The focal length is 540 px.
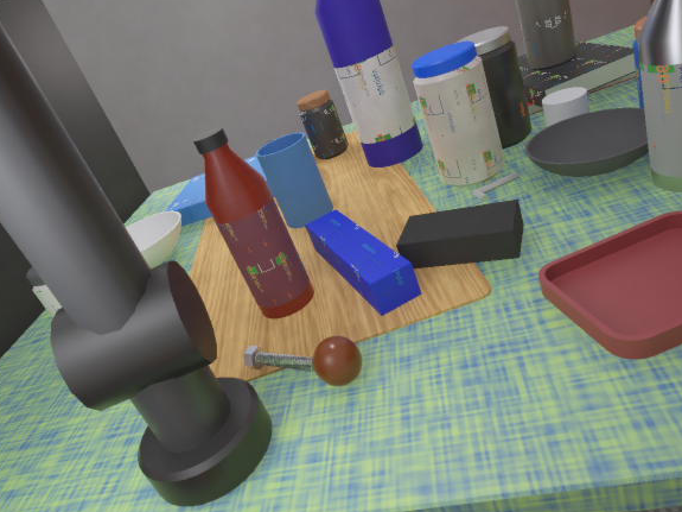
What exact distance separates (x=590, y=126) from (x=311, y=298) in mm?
378

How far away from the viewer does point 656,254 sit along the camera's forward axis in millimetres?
436

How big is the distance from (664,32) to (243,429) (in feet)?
1.458

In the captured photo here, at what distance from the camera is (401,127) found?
0.778 m

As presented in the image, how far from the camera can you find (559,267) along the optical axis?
17.71 inches

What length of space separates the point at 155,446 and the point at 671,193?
0.490 meters

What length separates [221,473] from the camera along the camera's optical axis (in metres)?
0.365

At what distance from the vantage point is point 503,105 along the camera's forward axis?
0.684 m

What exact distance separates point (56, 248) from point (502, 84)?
55.9 centimetres

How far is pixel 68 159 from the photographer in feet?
0.961

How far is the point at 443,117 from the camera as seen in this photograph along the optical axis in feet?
2.021

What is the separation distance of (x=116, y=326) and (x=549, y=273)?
0.333 meters

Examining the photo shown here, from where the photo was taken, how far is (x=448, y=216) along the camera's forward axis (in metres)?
0.540

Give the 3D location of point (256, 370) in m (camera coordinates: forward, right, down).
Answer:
(0.485, -0.077, 0.103)

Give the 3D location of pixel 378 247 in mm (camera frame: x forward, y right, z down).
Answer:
(524, 36, -8)

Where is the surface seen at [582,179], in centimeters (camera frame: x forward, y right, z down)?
(57.9, 25.1, -7.9)

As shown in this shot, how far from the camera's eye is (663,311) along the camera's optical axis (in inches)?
15.11

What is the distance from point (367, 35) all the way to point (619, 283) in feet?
1.520
